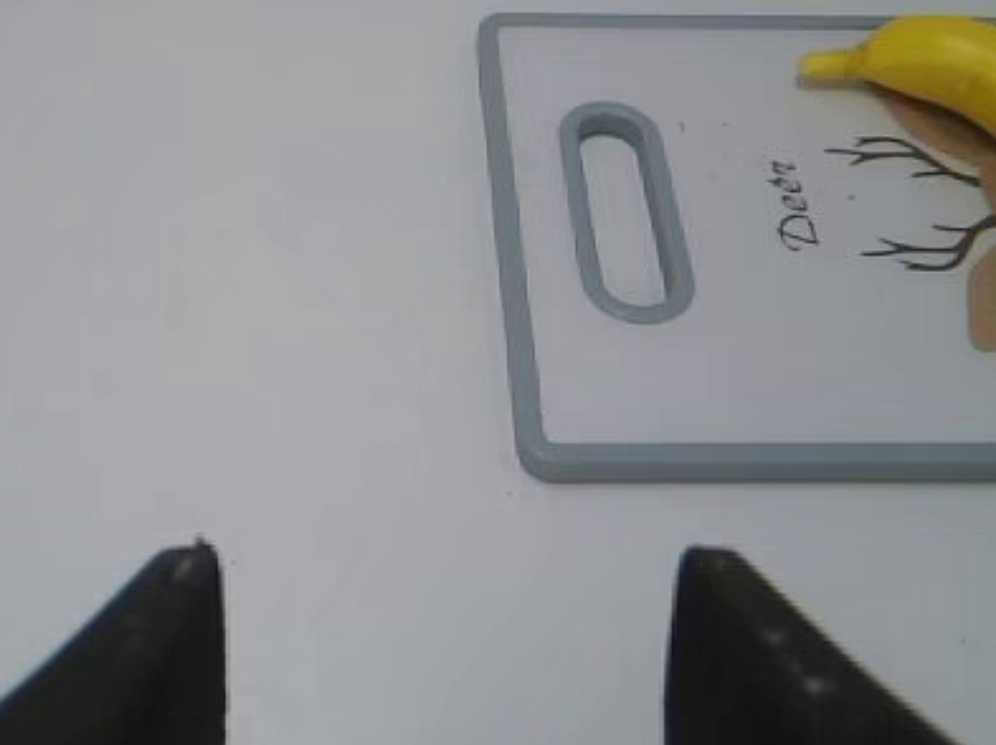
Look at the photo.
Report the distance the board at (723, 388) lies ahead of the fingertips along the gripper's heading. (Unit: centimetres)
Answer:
27.6 cm
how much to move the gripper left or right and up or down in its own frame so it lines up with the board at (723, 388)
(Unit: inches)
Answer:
3.7 in right, 3.8 in down
